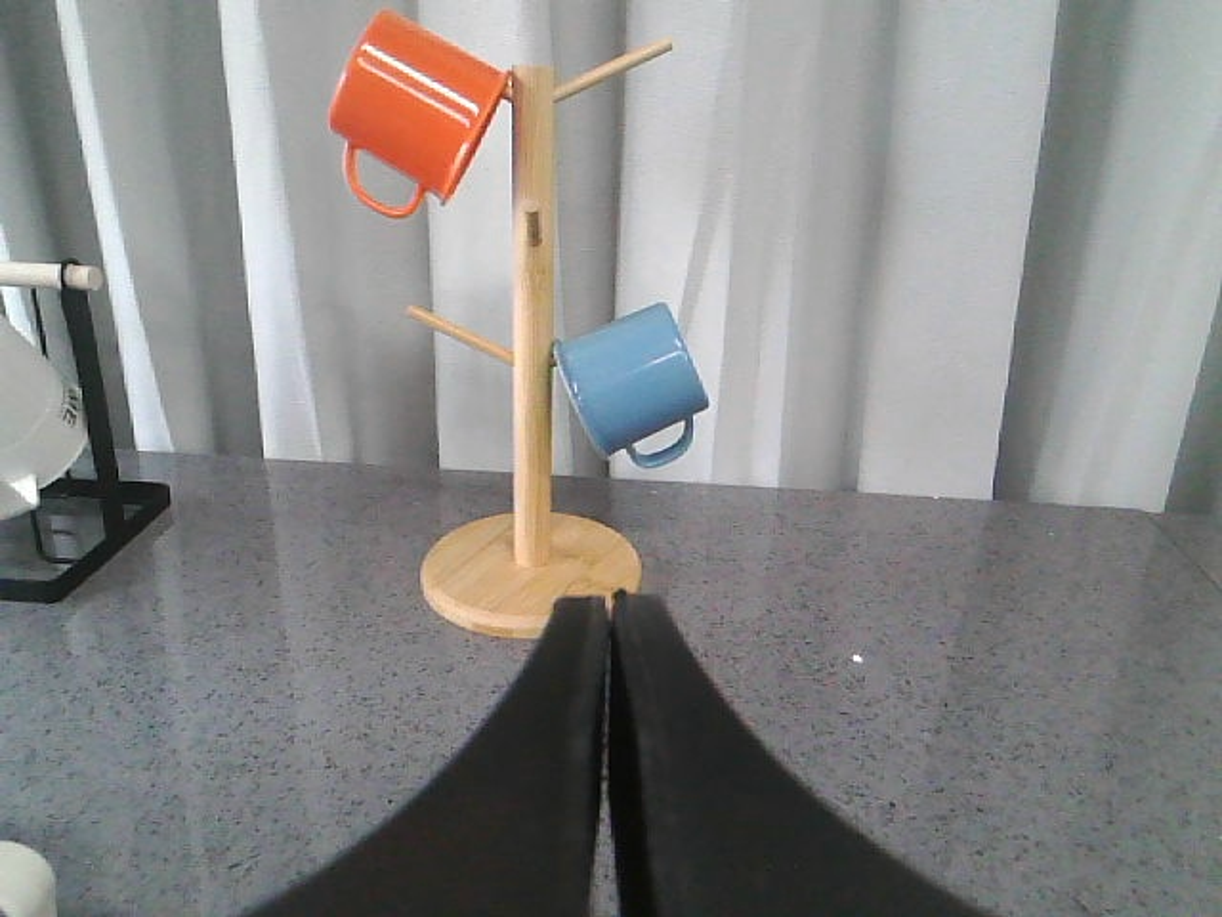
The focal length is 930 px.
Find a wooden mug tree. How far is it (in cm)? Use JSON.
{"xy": [493, 574], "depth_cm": 54.7}
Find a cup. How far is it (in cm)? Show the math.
Location: (631, 377)
Endpoints: (580, 415), (695, 369)
Apparent size = sqrt((695 - 580)**2 + (415 - 369)**2) = 124 px
Real size ~ 6.7 cm
Distance = focal length * real size / apparent size = 930 * 6.7 / 124 = 50.2 cm
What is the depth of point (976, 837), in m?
0.390
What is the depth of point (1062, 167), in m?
0.599
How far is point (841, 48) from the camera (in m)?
0.584
